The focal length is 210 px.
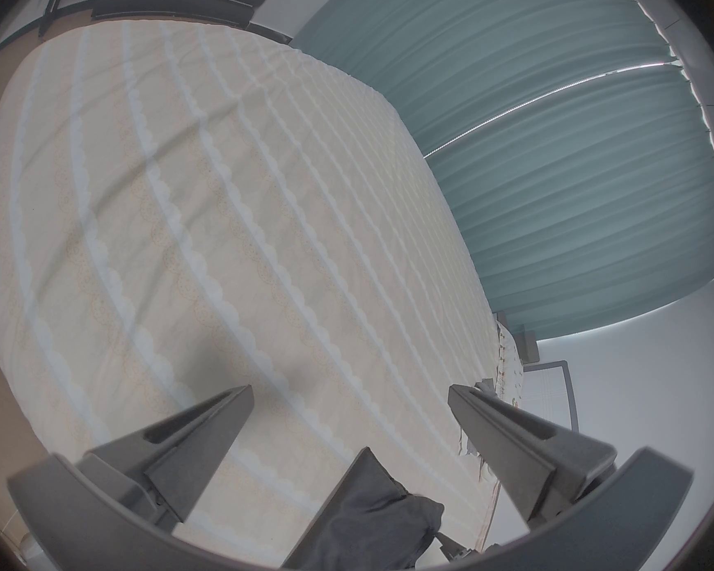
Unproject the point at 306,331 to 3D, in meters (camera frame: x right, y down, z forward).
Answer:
(-0.059, 0.054, 0.242)

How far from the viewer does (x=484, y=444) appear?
6.3cm

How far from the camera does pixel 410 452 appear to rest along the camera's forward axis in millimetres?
323

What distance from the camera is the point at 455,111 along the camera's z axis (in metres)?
1.08

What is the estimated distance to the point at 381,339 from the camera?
341 millimetres

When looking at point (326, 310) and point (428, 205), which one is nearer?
point (326, 310)

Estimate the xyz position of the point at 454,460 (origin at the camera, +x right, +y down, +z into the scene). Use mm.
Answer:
(271, 474, 447)

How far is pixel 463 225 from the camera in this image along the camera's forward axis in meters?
1.44

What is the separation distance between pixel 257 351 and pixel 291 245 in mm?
132

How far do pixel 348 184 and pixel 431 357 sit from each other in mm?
407

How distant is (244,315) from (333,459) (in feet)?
0.67

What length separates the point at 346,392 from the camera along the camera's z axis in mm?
259

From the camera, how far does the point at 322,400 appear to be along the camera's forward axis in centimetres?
23.1

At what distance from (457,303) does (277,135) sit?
0.70m

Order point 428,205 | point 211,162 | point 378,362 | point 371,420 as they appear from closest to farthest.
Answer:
point 211,162, point 371,420, point 378,362, point 428,205

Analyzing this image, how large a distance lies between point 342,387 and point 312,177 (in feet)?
1.04

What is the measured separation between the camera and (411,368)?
38.5 cm

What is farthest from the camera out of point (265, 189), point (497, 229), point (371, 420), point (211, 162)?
point (497, 229)

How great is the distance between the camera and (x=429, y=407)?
0.41 m

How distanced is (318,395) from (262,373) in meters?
0.07

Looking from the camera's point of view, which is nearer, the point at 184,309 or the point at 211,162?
the point at 184,309

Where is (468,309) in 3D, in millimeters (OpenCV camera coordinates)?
(458, 97, 814)

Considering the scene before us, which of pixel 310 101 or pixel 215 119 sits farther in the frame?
pixel 310 101
